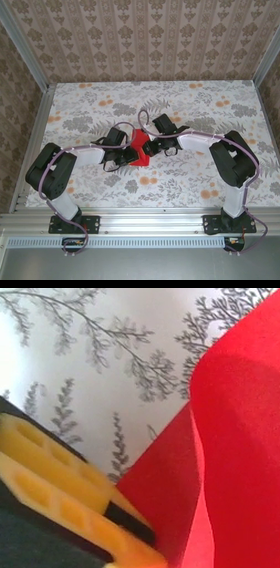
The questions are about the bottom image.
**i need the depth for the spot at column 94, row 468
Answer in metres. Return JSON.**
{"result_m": 0.157}

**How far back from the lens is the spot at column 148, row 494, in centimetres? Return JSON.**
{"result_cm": 15.2}

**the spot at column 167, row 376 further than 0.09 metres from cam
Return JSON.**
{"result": true}

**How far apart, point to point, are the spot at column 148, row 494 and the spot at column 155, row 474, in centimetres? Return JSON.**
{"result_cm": 0.7}

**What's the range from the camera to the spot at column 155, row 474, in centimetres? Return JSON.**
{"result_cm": 15.2}

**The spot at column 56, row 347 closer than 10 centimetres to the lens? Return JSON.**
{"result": false}

